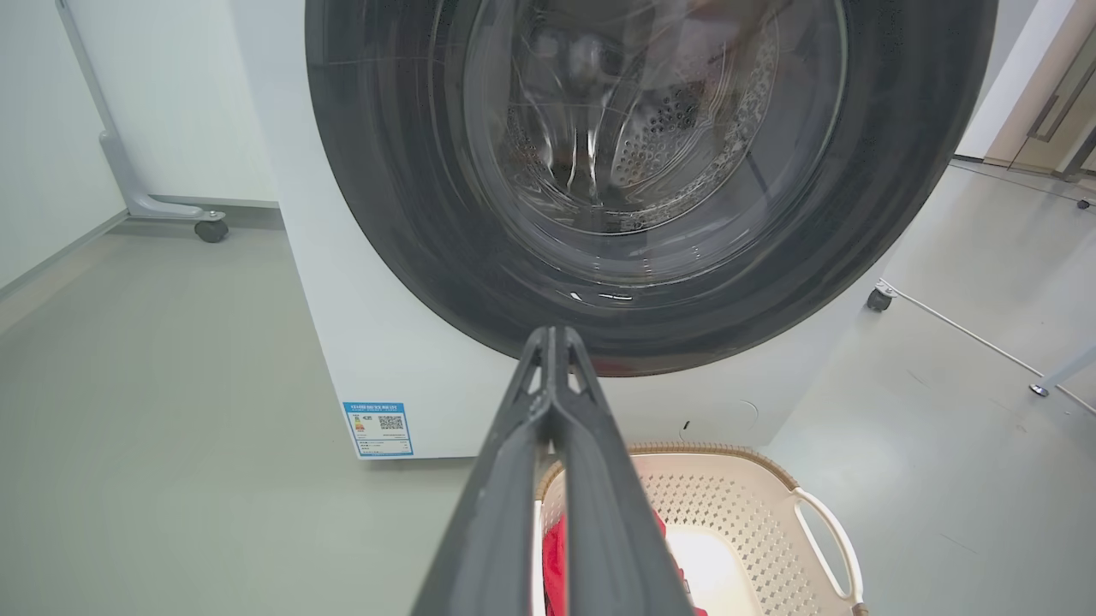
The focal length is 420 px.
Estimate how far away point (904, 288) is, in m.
1.271
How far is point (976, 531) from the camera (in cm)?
62.8
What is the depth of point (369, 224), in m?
0.324
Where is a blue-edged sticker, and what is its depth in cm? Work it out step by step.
Pixel: (374, 417)
Edge pixels: (350, 429), (408, 429)
Span in pixels = 408 - 350 = 58 px
Physical span ≈ 7.0 cm
Distance from the camera = focal length · physical span / span in pixels = 420 · 7.0 / 58 = 50.7 cm
